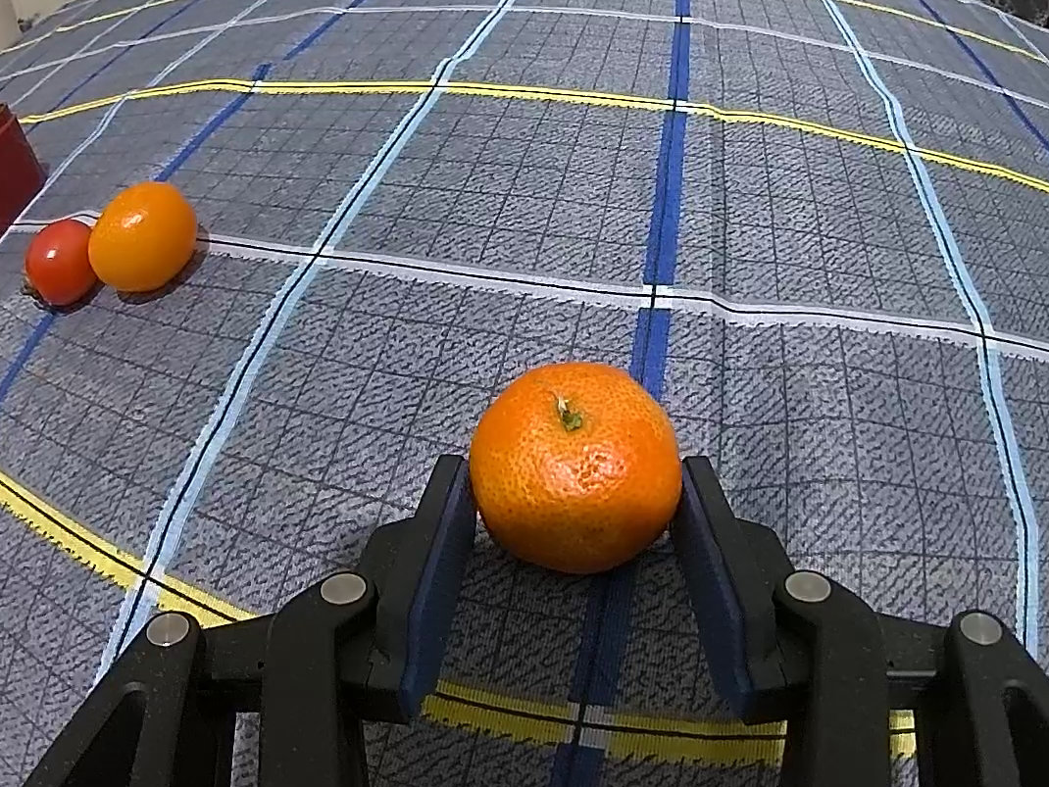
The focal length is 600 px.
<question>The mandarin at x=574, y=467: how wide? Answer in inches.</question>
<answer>1.4 inches</answer>
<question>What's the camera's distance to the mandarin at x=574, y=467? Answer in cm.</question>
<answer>9.6 centimeters</answer>
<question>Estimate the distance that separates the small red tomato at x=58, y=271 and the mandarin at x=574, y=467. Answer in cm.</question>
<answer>18.4 centimeters</answer>
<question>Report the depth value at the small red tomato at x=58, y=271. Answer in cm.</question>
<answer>14.8 centimeters</answer>
